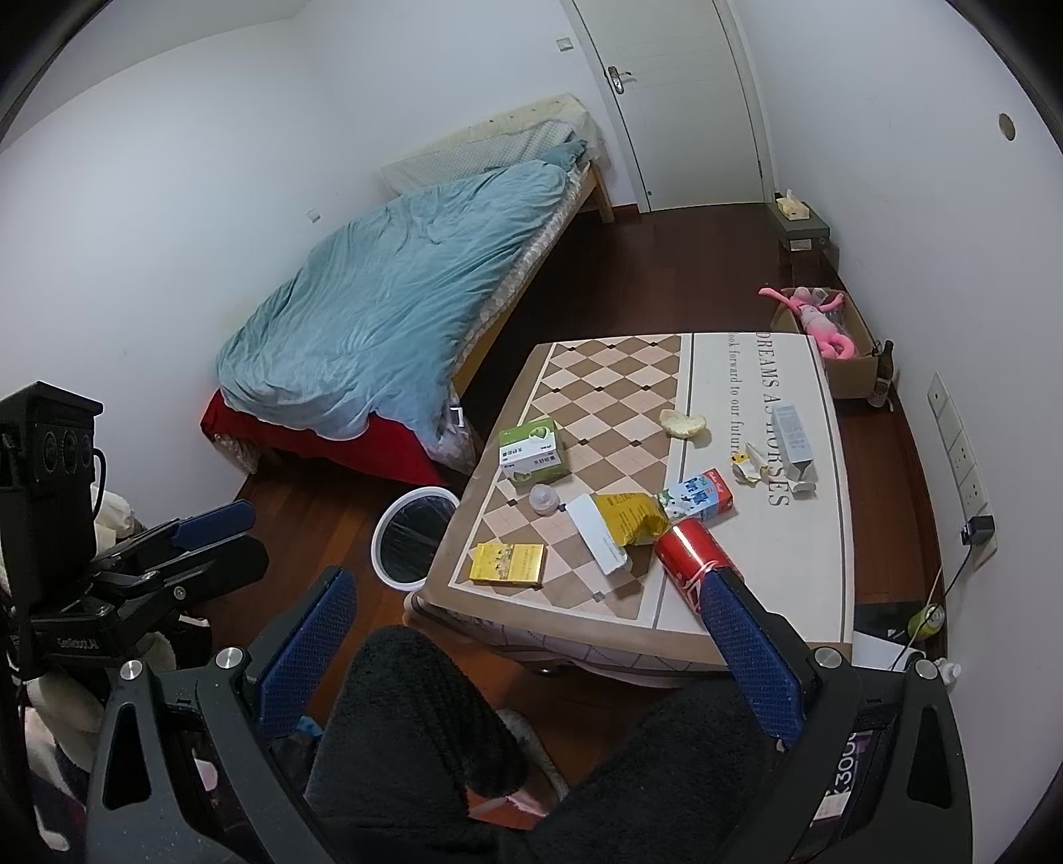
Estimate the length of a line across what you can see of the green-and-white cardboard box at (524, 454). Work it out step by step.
True span ≈ 9.2 cm
Edge pixels: (499, 461), (560, 445)
Span in pixels = √((560 - 499)² + (461 - 445)²) = 63 px
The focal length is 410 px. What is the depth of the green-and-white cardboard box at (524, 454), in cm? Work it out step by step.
Depth = focal length · true span / span in pixels = 410 · 9.2 / 63 = 59.9 cm
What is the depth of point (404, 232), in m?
1.811
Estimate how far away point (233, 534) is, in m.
0.197
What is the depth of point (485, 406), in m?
1.506
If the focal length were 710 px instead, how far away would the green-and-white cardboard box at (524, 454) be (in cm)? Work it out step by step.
Depth = focal length · true span / span in pixels = 710 · 9.2 / 63 = 103.7 cm
